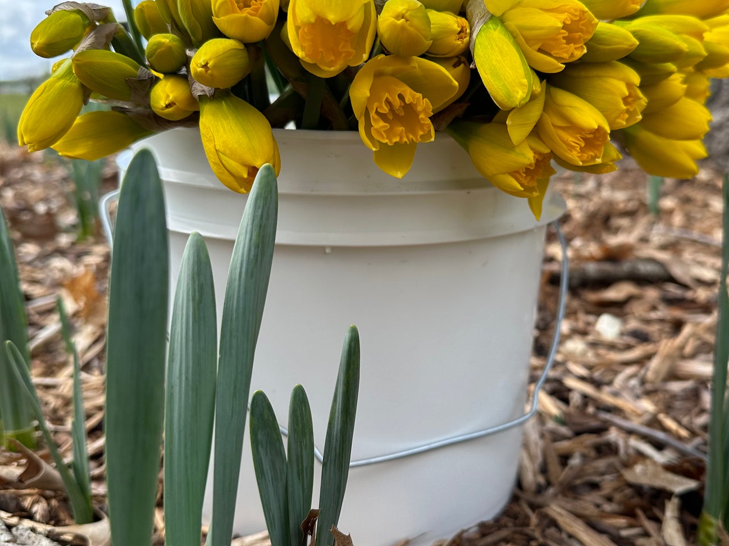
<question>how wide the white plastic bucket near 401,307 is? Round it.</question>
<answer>approximately 9 inches</answer>
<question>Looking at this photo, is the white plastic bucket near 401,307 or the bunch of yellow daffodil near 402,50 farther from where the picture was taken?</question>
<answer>the white plastic bucket</answer>
